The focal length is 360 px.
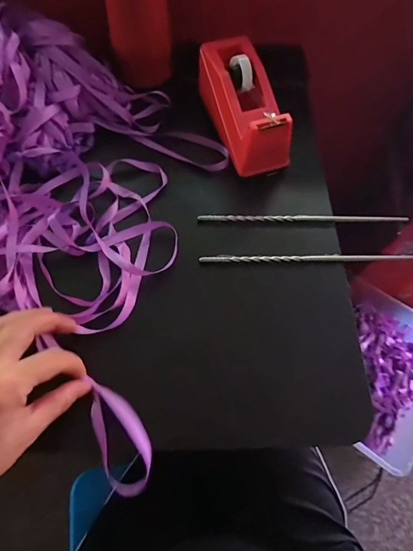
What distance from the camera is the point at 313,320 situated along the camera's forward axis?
0.346 metres

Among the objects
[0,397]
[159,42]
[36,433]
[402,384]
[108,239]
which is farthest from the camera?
[402,384]

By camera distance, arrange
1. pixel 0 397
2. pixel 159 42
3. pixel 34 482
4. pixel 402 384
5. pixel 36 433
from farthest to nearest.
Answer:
pixel 34 482, pixel 402 384, pixel 159 42, pixel 36 433, pixel 0 397

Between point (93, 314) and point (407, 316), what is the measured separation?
0.662 m

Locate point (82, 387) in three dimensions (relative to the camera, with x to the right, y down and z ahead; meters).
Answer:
(-0.101, 0.092, 0.291)

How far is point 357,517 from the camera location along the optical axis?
925mm

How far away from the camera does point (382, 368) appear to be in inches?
27.14

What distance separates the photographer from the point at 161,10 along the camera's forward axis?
403 millimetres

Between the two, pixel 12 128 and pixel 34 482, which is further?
pixel 34 482

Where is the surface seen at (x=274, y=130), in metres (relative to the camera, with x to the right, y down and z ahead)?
(0.067, -0.145, 0.355)

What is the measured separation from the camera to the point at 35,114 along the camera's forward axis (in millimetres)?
380

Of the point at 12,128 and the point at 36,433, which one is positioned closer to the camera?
the point at 36,433

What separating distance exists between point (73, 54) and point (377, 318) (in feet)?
2.271

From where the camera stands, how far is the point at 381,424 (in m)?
0.680

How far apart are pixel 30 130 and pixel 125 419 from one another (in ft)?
1.024

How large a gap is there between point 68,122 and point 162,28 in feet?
0.513

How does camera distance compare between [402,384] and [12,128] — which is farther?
[402,384]

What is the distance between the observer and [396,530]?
36.26 inches

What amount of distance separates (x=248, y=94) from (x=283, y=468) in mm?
425

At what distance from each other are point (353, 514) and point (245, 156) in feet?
3.248

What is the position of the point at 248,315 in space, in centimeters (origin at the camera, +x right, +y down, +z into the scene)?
(4.3, 4.1, 36.3)

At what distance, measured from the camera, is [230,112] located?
38.4 centimetres

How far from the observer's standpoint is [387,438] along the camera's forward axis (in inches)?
26.39
